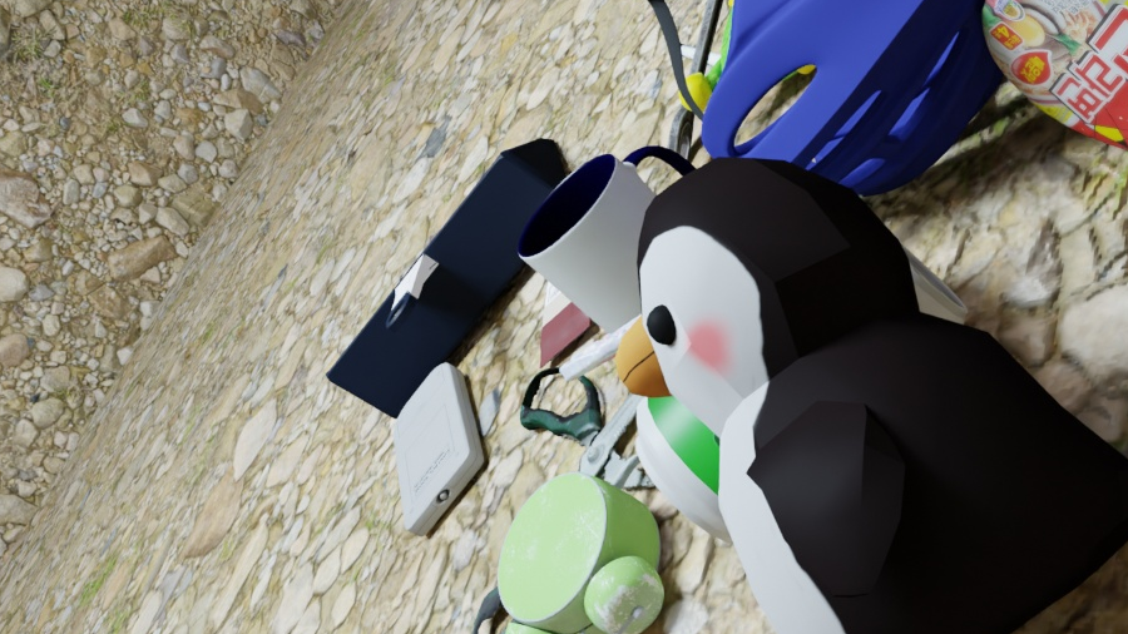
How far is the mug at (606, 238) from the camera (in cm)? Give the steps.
Opposite edges: (681, 155), (562, 294)
Actual span ≈ 10.7 cm
Span in the image = sqrt((681 - 562)^2 + (294 - 155)^2) = 183 px
Focal length ≈ 1150 px
Distance = focal length * actual span / span in the image = 1150 * 10.7 / 183 = 67.2 cm
